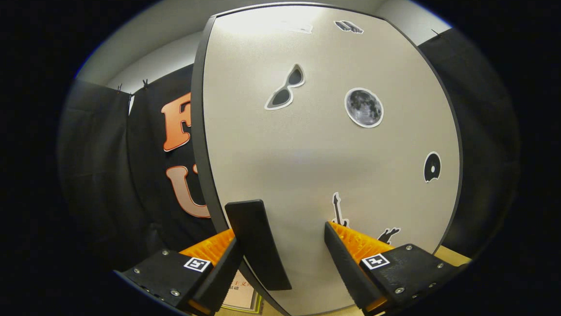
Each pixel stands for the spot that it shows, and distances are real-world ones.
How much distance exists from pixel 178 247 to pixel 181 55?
4.762 feet

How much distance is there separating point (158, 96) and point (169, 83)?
10.9 centimetres

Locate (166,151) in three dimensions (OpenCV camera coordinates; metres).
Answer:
(-0.585, -0.040, 0.668)

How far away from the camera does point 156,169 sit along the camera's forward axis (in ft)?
2.18

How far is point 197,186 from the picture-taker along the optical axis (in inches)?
25.98

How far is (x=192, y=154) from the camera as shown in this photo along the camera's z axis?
0.66m

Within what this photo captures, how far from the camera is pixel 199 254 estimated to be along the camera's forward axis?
81mm

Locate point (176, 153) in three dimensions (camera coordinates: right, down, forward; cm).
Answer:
(-51.3, -2.7, 66.6)

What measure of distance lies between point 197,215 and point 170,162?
33.6 cm

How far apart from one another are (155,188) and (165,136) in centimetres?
33.2

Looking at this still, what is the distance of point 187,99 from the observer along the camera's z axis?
67.7 centimetres

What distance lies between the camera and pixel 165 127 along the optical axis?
0.67 meters

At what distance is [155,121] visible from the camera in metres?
0.68

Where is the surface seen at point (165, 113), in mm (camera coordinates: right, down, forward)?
(-638, -285, 678)

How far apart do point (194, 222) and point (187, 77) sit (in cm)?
92.0

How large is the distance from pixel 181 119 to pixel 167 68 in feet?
1.90

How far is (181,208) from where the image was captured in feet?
2.19

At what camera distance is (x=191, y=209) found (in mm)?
665
